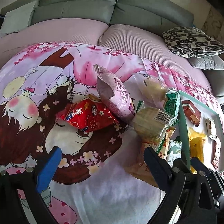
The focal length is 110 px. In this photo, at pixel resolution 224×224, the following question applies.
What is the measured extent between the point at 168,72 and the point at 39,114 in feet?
1.315

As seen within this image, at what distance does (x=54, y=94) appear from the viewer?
18.0cm

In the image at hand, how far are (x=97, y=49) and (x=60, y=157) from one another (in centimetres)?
32.1

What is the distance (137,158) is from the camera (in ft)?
0.520

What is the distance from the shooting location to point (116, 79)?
132mm

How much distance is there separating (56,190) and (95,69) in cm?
18.4

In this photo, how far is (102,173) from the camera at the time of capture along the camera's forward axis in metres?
0.139

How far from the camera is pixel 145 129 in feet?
0.464

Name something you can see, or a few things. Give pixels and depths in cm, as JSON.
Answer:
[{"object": "red packet", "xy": [88, 117], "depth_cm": 14.5}, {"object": "pink packet", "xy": [116, 96], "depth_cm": 12.1}, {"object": "cartoon cloth", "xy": [21, 106], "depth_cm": 14.7}, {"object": "barcode packet", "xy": [152, 120], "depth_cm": 14.3}]

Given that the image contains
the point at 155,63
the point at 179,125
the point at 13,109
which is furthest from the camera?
the point at 155,63

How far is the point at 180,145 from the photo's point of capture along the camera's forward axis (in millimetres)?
161

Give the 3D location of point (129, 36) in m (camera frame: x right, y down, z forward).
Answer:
(0.095, -0.375, 0.424)

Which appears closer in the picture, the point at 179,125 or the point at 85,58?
the point at 179,125

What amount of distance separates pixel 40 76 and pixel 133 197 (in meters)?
0.297

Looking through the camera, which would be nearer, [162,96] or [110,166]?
[110,166]

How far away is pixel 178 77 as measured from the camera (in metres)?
0.331

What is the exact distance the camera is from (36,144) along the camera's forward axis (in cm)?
13.2

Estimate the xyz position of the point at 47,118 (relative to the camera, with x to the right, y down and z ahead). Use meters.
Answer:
(-0.112, 0.010, 0.158)
